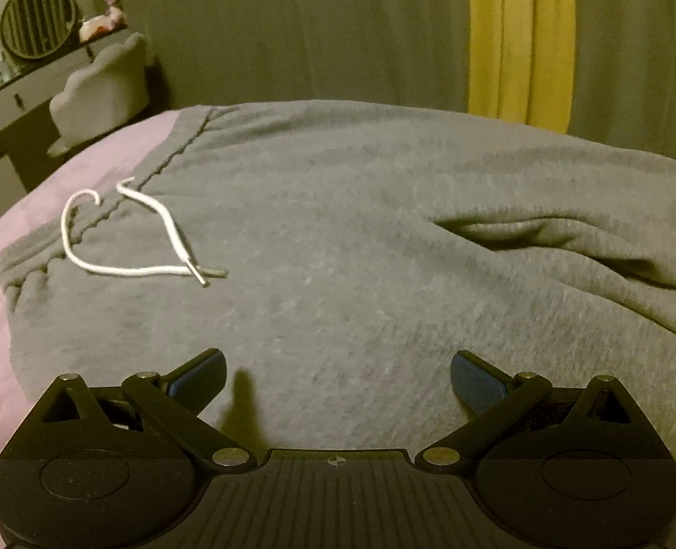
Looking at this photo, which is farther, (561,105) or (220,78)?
(220,78)

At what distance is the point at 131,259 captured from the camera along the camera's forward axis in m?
0.240

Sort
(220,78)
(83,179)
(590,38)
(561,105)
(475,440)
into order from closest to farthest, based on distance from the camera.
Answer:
(475,440) < (83,179) < (590,38) < (561,105) < (220,78)

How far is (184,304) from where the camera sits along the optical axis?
0.204m

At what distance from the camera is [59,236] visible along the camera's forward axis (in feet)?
0.873

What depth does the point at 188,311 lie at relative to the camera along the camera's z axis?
201 millimetres

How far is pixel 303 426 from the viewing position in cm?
14.9

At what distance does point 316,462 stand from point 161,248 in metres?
0.224

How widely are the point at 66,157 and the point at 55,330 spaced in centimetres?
146.0

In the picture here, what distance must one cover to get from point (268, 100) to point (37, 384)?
4.362 feet

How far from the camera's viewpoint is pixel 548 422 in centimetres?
8.2

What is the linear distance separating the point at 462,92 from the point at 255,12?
0.771m

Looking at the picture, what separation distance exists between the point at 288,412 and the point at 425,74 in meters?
1.113

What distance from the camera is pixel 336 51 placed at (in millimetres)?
1035

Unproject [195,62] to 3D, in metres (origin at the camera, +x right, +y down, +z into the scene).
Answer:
(-0.600, -0.892, 1.251)

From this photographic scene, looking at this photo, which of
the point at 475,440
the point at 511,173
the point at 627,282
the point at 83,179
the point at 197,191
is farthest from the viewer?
the point at 83,179

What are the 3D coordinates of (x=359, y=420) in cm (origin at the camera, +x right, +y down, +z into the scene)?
(0.9, 6.3, 14.8)

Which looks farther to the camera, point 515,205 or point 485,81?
point 485,81

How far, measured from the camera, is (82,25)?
1.191m

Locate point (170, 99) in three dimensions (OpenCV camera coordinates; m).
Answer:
(-0.786, -0.822, 1.427)

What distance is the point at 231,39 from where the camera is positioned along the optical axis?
112.6cm

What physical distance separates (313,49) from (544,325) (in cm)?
120.9

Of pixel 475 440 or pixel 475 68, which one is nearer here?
pixel 475 440
